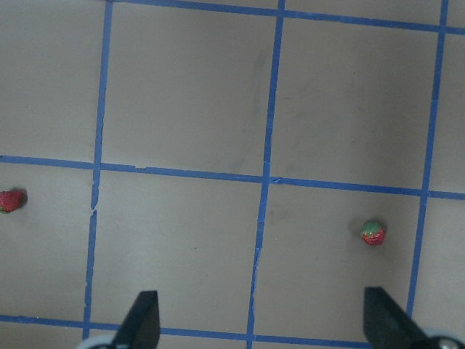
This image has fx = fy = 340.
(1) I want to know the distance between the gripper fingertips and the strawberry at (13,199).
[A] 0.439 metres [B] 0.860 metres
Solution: [A]
